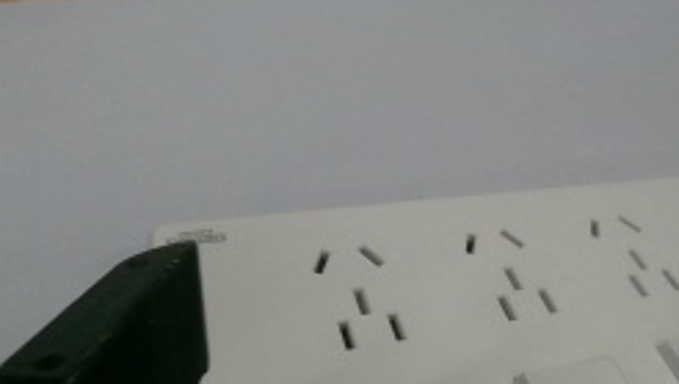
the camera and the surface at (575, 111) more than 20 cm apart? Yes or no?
Yes
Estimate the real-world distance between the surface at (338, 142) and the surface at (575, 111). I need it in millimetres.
Roughly 120 mm
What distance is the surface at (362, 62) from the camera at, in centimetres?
Roughly 28.3 cm
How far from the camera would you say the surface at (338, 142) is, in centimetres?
Roughly 23.7 cm
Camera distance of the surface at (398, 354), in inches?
Roughly 5.5 in
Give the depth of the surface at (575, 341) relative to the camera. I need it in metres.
Roughly 0.148 m
